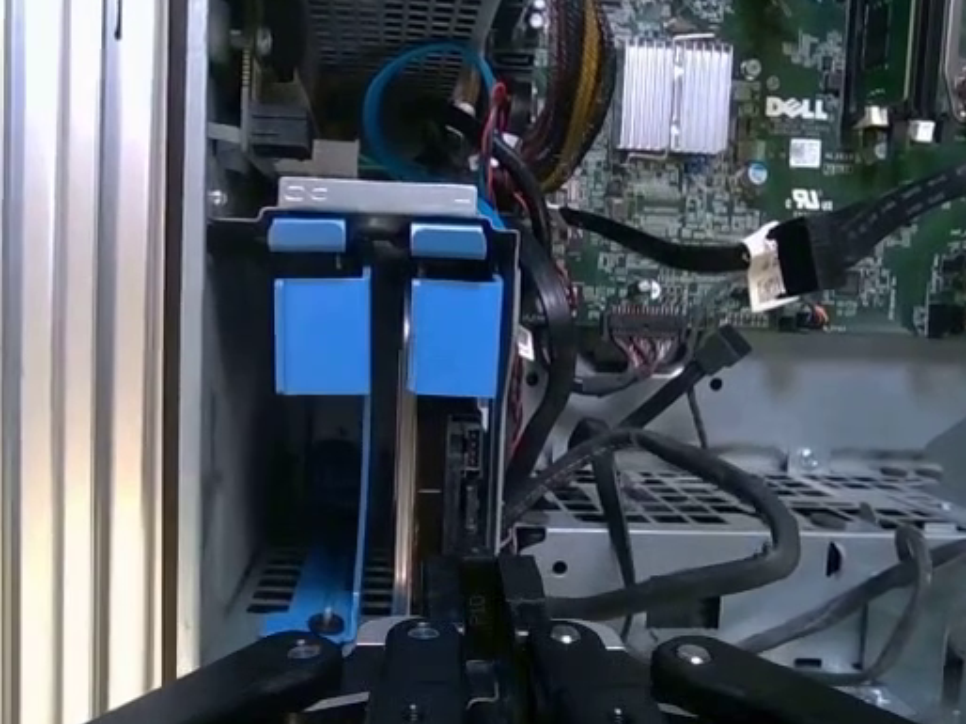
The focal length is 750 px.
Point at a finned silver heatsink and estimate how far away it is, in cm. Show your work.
Pixel: (673, 110)
Edge pixels: (670, 151), (675, 40)
Size in the image = √((675 − 670)² + (151 − 40)²) = 111 px
True size ≈ 4.3 cm
Distance = focal length × true size ÷ size in the image = 750 × 4.3 ÷ 111 = 29.1 cm
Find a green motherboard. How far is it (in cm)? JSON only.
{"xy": [799, 157], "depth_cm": 30.3}
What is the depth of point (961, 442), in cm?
27.5
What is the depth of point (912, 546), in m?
0.202
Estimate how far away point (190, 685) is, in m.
0.102
